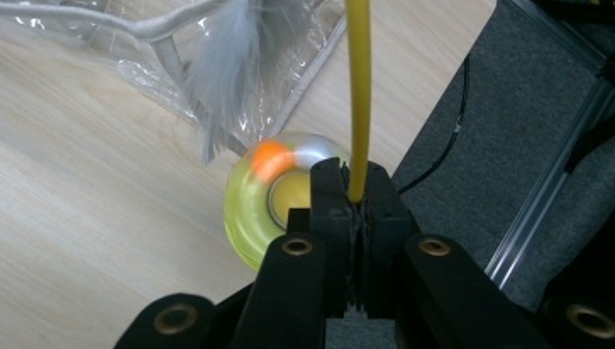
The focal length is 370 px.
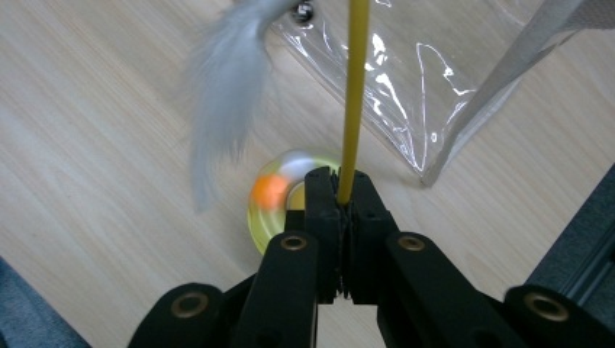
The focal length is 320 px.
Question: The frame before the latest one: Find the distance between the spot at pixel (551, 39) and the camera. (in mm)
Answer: 1170

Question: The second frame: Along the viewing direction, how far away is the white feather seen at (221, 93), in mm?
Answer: 263

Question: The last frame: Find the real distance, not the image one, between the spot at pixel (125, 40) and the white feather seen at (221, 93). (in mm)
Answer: 89

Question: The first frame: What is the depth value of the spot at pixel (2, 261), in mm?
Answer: 335

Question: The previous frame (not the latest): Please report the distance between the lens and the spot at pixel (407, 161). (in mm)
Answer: 1088

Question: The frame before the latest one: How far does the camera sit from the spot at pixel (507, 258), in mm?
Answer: 1127

